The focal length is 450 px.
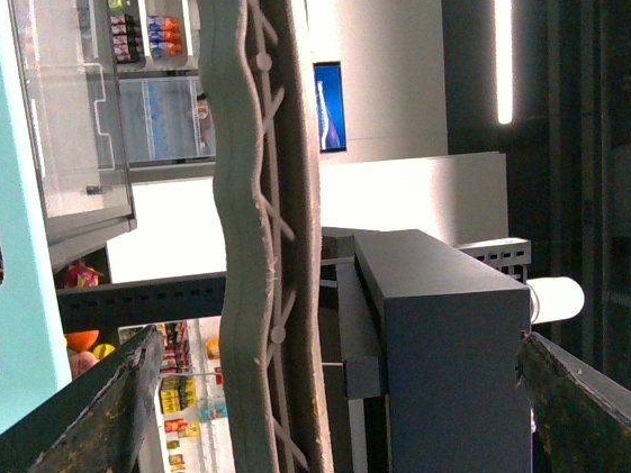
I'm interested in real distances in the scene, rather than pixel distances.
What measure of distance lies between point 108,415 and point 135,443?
0.015 m

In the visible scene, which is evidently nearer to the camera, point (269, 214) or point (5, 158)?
point (269, 214)

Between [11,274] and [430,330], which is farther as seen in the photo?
[430,330]

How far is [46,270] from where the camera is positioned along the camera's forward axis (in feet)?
0.766

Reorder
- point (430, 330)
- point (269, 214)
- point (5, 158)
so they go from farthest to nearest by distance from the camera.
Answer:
point (430, 330), point (5, 158), point (269, 214)

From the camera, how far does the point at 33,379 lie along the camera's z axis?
224 mm

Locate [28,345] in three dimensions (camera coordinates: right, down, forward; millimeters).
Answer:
(-148, 56, 224)

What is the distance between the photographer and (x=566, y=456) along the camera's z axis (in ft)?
0.275

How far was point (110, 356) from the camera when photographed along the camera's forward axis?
8.2cm

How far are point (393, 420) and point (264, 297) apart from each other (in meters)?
0.278

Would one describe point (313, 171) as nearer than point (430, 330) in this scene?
Yes

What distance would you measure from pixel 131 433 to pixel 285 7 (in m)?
0.084

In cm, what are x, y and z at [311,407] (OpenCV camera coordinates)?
(-0.1, 3.1, 8.0)

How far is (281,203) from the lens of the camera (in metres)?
0.081

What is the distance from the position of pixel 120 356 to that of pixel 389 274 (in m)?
0.321

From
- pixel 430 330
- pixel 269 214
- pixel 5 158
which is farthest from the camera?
pixel 430 330

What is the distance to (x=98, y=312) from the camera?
63.6cm

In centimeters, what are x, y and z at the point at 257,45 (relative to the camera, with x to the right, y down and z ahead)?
(-1.0, -3.3, 7.8)

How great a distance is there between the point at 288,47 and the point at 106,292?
637mm

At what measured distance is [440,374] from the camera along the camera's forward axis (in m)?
0.313

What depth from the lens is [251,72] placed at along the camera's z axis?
0.251 ft

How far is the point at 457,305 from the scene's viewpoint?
1.011ft
